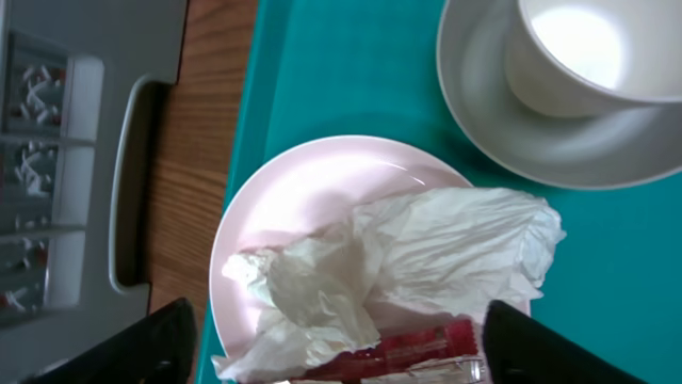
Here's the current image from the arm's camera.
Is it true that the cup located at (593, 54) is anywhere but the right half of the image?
no
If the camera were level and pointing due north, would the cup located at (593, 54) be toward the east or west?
east
